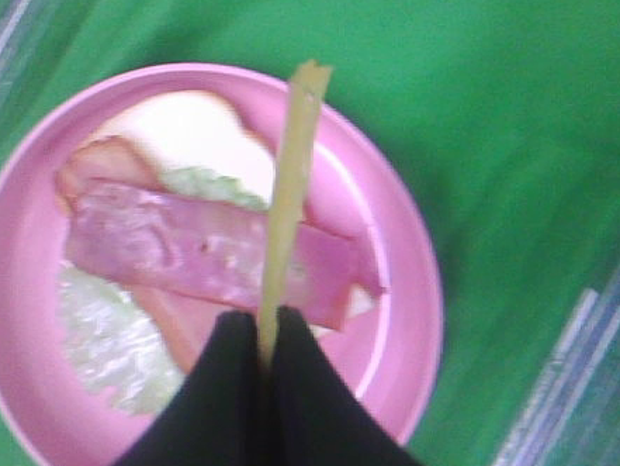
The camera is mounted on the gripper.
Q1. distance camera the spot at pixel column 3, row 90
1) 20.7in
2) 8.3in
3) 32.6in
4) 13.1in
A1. 4)

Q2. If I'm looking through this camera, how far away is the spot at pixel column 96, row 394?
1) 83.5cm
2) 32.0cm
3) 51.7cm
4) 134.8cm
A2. 2)

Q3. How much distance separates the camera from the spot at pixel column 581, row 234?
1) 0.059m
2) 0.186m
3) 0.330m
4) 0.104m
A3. 3)

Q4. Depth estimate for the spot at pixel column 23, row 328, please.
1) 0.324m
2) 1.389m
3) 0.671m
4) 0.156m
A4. 1)

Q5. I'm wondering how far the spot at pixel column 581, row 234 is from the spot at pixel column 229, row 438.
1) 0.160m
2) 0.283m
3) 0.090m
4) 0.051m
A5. 2)

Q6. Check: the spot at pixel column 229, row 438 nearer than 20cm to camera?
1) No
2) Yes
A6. 2)

